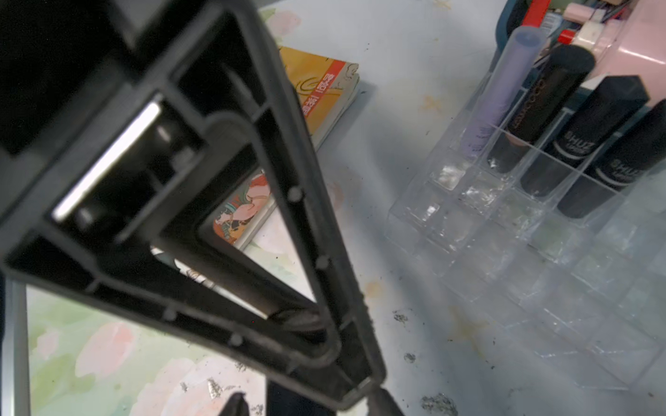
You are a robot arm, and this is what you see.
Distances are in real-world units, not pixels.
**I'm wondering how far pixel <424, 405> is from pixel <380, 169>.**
6.2 in

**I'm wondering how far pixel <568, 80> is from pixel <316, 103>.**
6.5 in

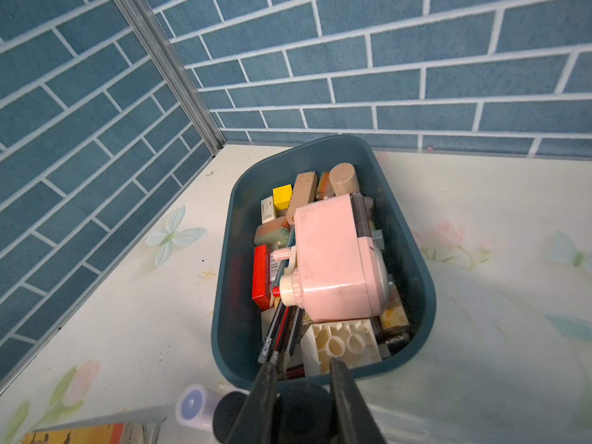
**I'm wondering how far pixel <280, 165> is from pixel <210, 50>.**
10.2 in

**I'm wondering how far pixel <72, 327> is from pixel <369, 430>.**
17.2 in

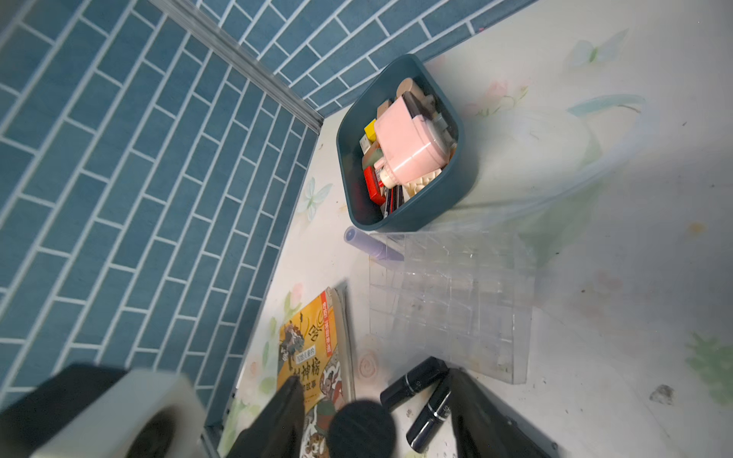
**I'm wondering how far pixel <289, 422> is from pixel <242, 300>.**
22.8 in

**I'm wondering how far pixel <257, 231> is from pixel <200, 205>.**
4.9 in

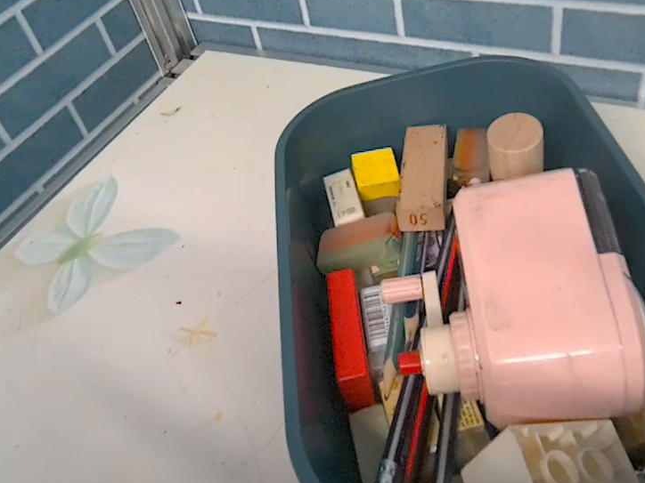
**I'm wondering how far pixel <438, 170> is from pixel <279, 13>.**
10.6 in

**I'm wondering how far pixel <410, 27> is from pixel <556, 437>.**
13.1 in

